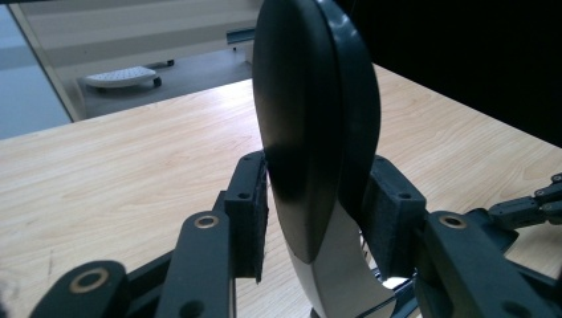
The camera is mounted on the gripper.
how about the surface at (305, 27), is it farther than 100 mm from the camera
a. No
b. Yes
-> a
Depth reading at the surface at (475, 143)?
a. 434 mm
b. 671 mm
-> a
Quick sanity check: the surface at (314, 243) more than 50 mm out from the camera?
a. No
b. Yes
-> b
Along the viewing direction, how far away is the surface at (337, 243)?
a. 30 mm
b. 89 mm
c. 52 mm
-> b
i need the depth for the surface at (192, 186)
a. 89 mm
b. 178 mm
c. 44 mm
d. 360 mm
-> d
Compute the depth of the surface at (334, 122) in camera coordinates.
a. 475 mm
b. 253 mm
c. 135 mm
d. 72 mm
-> d
